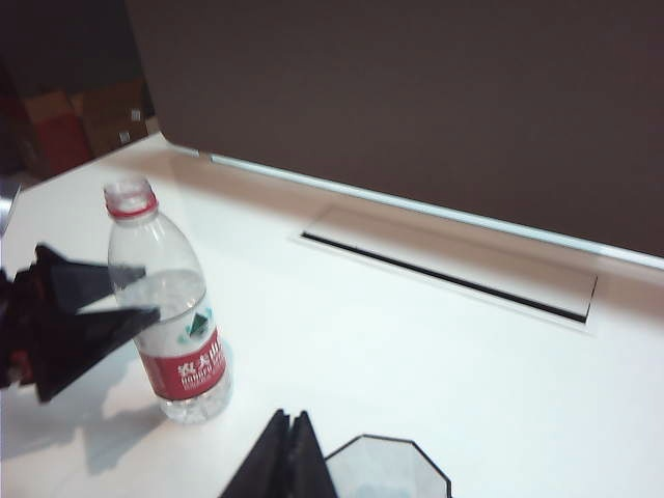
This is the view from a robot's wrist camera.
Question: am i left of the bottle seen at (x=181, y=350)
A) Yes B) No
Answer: B) No

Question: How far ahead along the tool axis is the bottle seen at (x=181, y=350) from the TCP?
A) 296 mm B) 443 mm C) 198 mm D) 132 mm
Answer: C) 198 mm

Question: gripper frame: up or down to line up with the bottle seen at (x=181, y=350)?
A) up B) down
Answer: B) down

